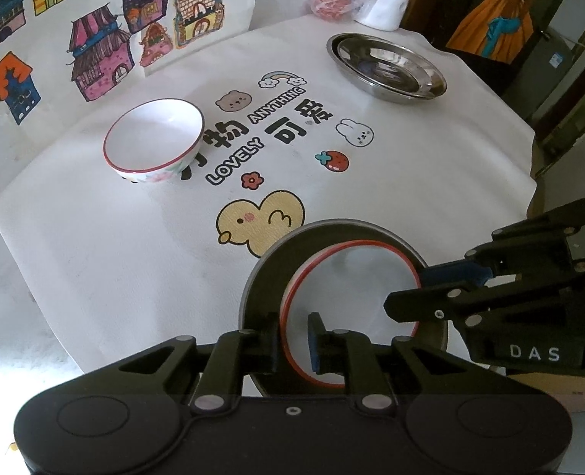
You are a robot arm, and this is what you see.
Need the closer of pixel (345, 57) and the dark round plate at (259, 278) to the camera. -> the dark round plate at (259, 278)
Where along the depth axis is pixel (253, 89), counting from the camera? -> 296 millimetres
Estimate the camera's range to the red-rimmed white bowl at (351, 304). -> 162 millimetres
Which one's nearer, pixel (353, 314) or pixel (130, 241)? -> pixel (353, 314)
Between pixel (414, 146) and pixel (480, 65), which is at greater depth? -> pixel (480, 65)
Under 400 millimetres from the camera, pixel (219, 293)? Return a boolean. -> true
